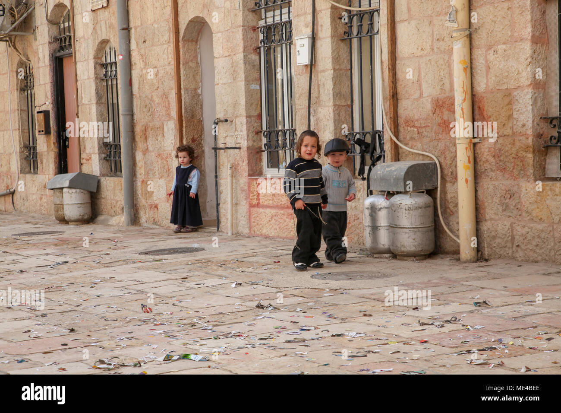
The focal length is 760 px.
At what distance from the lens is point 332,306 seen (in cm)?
538

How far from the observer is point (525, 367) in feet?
11.9

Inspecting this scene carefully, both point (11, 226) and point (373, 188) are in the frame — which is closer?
point (373, 188)

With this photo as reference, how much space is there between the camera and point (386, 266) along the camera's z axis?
722 cm

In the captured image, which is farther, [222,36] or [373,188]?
[222,36]

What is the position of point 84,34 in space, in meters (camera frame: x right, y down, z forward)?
(-3.51, -3.08, 13.53)

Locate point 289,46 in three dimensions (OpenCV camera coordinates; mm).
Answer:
(115, -2080, 9867)

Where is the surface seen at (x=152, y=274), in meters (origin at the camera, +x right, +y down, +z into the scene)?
(-1.23, 0.65, 7.24)

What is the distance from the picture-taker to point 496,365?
12.1 ft

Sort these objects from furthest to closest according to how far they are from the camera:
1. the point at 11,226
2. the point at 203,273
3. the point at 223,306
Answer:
the point at 11,226 > the point at 203,273 > the point at 223,306

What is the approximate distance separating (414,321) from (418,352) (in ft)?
2.60

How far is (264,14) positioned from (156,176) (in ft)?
10.9

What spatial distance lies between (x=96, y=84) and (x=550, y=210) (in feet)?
29.4

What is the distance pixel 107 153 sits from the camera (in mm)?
13516

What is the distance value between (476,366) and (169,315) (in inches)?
93.5

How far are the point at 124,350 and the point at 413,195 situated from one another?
3.99 metres

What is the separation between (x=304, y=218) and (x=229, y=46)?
402 cm

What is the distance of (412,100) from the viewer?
7988 millimetres

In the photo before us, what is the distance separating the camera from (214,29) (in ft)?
35.0

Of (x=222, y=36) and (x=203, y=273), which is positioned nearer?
(x=203, y=273)

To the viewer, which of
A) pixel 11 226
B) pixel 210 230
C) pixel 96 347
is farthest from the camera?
pixel 11 226

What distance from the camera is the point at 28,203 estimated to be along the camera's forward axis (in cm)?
1614

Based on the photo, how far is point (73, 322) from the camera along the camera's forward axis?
523 centimetres
